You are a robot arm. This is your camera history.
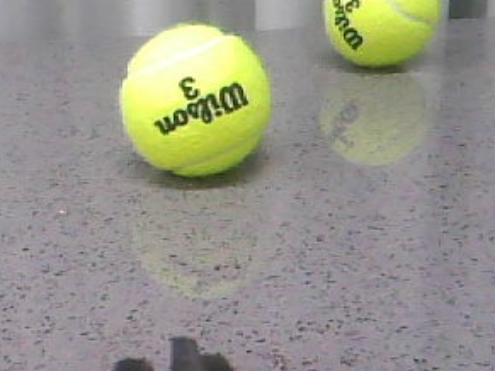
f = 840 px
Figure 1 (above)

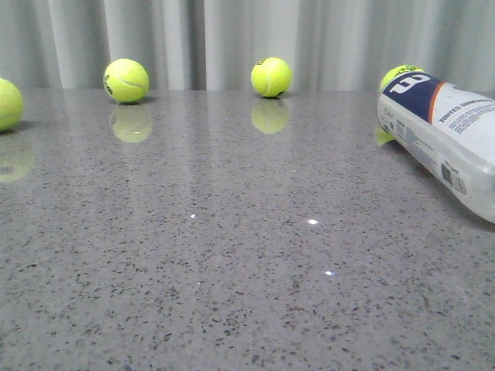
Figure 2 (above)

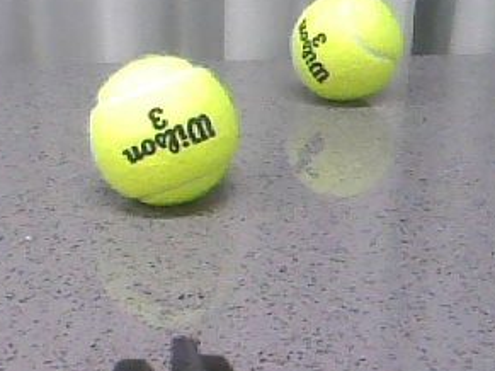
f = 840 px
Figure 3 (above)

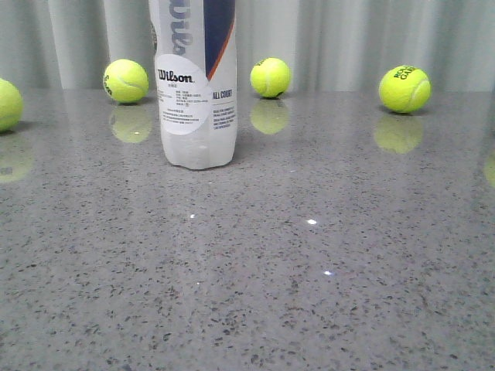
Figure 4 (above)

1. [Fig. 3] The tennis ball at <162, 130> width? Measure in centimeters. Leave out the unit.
6.3
